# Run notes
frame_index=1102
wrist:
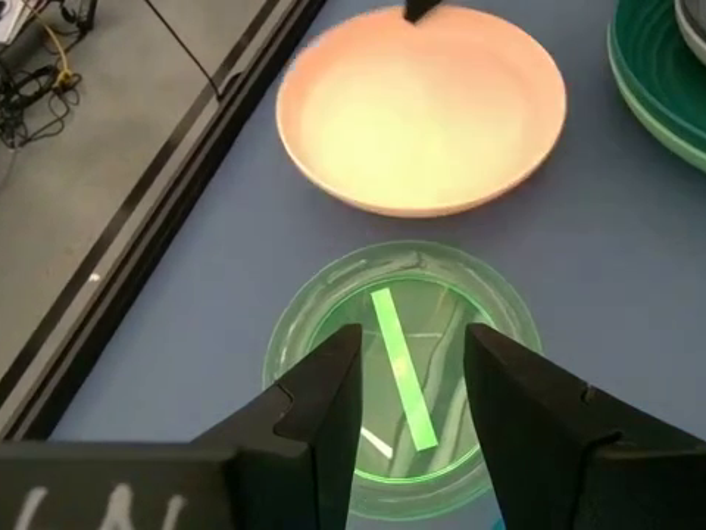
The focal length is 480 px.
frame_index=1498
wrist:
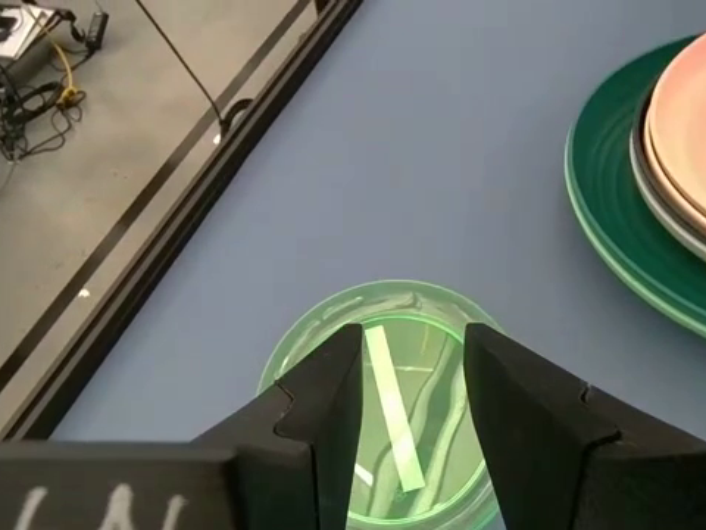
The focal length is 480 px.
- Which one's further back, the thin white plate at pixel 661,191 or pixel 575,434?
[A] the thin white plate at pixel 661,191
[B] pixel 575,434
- A
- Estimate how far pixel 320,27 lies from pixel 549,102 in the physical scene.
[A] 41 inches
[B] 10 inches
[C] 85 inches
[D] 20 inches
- B
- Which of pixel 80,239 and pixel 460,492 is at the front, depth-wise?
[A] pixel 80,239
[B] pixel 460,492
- B
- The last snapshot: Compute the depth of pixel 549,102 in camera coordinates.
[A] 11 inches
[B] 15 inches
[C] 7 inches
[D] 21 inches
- B
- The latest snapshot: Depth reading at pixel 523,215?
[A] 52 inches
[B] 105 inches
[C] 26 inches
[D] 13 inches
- D
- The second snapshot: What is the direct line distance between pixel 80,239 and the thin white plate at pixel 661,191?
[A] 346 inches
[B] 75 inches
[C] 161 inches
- B
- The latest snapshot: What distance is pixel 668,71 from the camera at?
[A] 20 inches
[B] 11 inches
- B
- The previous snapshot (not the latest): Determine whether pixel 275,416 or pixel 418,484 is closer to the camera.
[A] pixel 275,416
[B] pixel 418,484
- A
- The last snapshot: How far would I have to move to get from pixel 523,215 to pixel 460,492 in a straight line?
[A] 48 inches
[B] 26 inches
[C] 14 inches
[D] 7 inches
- D
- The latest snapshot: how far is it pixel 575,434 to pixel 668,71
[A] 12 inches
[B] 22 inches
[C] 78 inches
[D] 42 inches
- A
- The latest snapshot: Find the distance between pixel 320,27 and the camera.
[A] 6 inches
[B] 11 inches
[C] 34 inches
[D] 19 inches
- D
